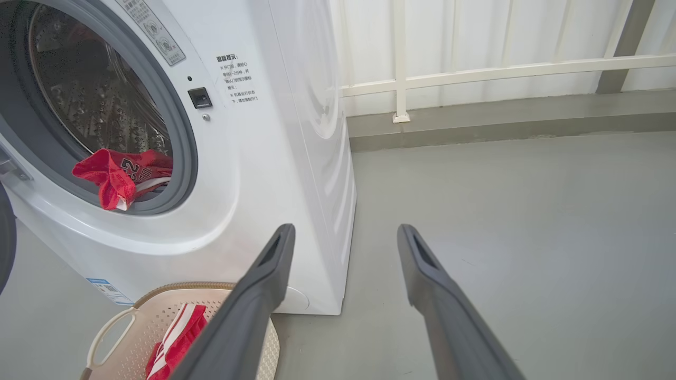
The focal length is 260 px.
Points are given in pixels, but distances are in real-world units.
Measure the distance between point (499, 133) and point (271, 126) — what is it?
1.03 metres

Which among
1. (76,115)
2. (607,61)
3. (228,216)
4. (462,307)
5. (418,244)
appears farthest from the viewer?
(607,61)

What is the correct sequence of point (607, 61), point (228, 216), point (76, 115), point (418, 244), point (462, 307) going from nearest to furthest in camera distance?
point (462, 307), point (418, 244), point (228, 216), point (76, 115), point (607, 61)

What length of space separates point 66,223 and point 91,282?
203 mm

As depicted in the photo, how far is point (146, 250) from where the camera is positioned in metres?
0.47

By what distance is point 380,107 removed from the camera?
3.960ft

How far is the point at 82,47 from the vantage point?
1.702 feet

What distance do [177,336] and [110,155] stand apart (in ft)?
0.97

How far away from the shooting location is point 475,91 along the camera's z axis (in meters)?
1.13

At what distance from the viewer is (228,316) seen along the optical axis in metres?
0.07

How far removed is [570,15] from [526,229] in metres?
0.91

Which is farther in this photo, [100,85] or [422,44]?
[422,44]

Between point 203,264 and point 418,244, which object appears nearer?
point 418,244

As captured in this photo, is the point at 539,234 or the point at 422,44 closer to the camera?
the point at 539,234

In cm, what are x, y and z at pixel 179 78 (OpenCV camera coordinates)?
(-17.2, -14.7, 27.8)

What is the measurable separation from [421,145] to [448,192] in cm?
34.2

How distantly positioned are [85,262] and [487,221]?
945 millimetres

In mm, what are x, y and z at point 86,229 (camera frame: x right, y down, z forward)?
(-460, 31, 460)

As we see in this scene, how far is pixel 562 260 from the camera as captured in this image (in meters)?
0.56

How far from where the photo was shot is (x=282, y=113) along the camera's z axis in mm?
279

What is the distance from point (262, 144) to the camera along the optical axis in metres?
0.29

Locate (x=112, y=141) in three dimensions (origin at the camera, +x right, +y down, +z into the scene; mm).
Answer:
(-534, -169, 599)

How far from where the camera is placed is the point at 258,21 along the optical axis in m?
0.23
